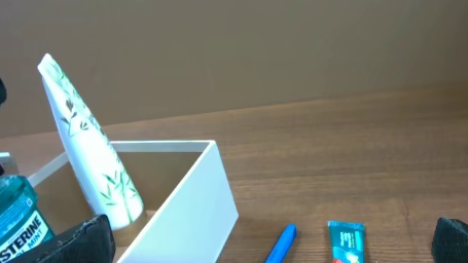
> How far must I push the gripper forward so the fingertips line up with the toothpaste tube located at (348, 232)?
6.6 in.
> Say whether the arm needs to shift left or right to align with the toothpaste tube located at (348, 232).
Right.
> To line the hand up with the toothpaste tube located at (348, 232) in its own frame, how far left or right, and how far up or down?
2.4 in right, 6.6 in down.
